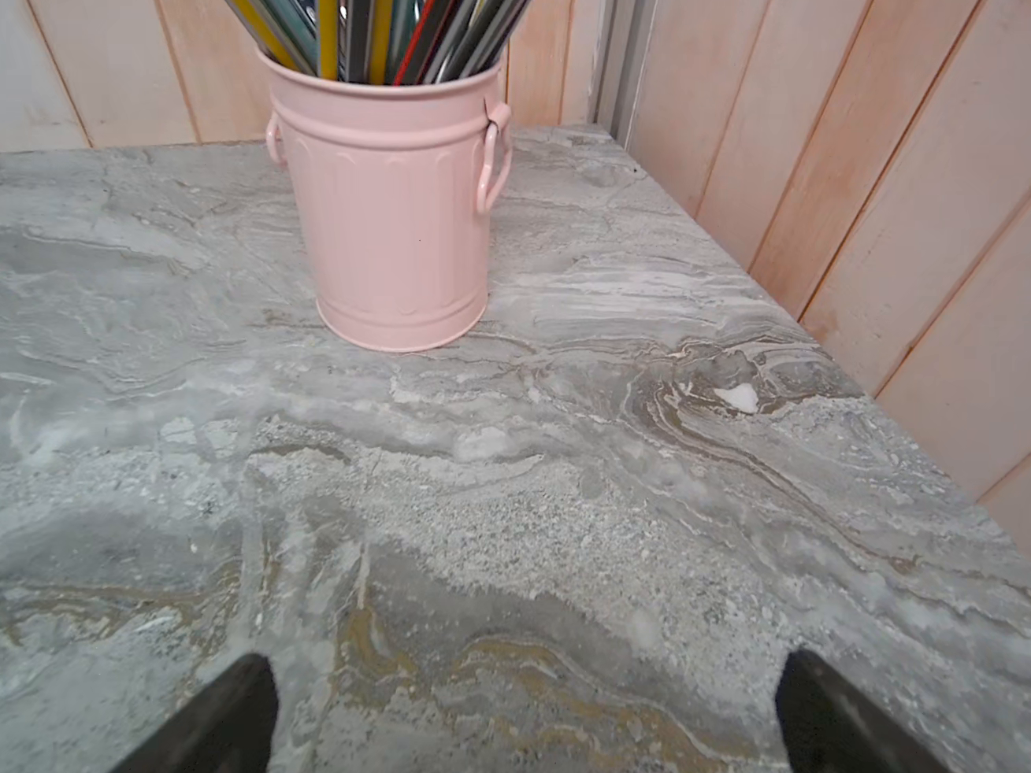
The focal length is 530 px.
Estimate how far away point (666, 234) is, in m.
0.375
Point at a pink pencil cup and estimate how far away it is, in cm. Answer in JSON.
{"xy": [390, 156], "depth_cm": 19.2}
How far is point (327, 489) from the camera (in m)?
0.209
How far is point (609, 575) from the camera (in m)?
0.197
